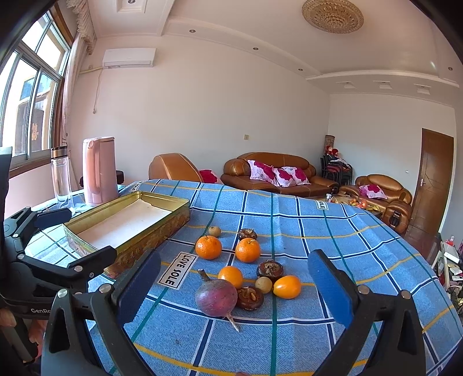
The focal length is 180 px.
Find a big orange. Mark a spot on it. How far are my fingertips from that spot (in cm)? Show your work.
Where the fingertips would meet: pixel (235, 248), depth ≈ 12.9 cm
Big orange: pixel (208, 247), depth ≈ 29.8 cm
Ahead = object depth − fingertip depth = 29.8 − 12.9 = 16.9 cm
Right of the fingertips ≈ -4.5 cm
Down from the fingertips ≈ 4.7 cm
Straight-line distance = √(ahead² + right² + down²) = √(16.9² + (-4.5)² + 4.7²) = 18.1 cm
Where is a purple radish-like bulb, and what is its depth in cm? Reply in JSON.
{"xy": [216, 297], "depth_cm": 17.7}
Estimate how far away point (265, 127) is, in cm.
311.4
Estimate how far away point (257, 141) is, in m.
3.118
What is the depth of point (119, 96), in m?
1.821
